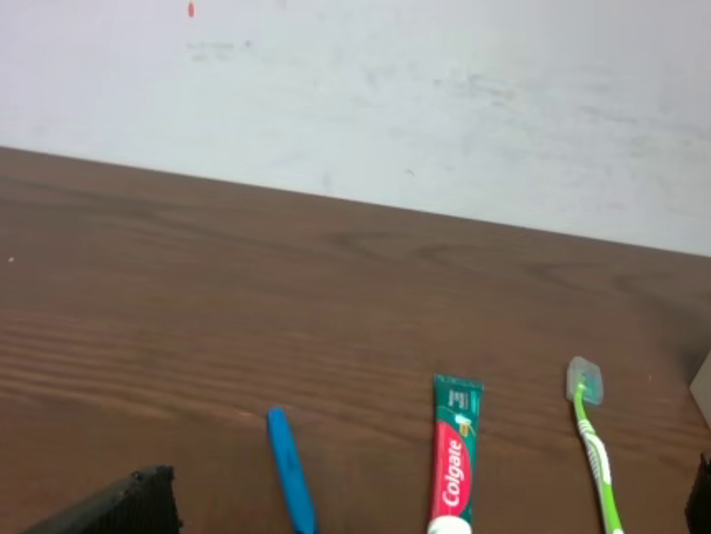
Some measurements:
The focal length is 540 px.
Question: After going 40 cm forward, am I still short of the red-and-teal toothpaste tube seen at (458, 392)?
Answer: Nope

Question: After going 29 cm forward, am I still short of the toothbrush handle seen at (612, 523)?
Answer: Nope

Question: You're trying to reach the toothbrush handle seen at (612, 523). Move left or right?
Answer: right

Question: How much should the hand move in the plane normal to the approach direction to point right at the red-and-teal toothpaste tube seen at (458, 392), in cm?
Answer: right: 2.3 and down: 13.7

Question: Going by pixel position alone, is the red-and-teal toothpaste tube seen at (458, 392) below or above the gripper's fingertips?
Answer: Above

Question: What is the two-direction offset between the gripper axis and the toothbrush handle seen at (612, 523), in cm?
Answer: right: 10.1 and down: 16.1

